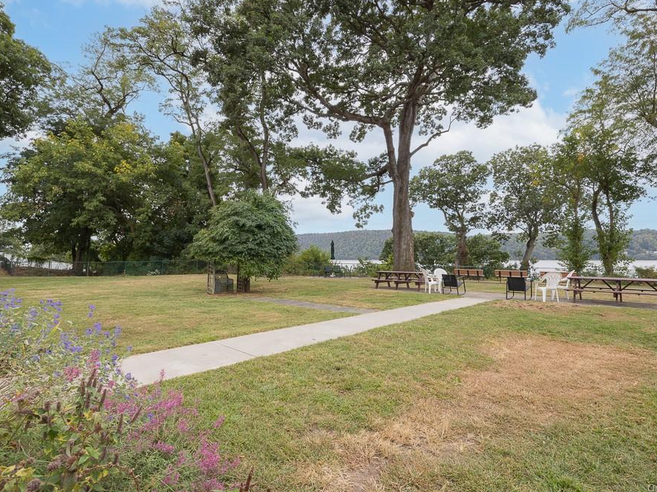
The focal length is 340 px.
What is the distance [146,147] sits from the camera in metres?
26.9

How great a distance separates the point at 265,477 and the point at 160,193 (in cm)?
2694

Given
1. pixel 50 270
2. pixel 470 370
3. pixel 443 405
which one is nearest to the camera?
pixel 443 405

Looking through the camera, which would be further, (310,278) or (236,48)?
(310,278)

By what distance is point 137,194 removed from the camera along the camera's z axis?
2568 centimetres

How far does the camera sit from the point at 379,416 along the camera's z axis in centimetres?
310

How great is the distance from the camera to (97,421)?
1.58 metres

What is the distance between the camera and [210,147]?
2557 cm

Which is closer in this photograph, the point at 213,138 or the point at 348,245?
the point at 213,138

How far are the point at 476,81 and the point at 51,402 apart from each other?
53.5 ft

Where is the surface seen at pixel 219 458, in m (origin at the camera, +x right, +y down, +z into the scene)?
(-0.67, 1.31, 2.10)

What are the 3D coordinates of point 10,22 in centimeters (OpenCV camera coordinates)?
(-1517, -1069, 1633)

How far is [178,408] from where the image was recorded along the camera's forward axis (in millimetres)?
2644

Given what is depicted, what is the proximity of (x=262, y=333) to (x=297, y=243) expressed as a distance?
293 inches

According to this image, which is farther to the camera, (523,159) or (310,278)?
(523,159)

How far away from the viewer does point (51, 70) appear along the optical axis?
1811cm

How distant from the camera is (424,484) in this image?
7.30 ft

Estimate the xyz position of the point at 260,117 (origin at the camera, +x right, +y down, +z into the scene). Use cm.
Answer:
(-403, -760, 2004)

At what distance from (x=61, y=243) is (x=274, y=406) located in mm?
31303

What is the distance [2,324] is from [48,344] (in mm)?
431

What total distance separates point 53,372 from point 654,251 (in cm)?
3491

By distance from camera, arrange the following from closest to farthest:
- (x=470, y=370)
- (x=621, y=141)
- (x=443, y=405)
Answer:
(x=443, y=405), (x=470, y=370), (x=621, y=141)

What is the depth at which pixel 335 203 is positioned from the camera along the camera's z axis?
824 inches
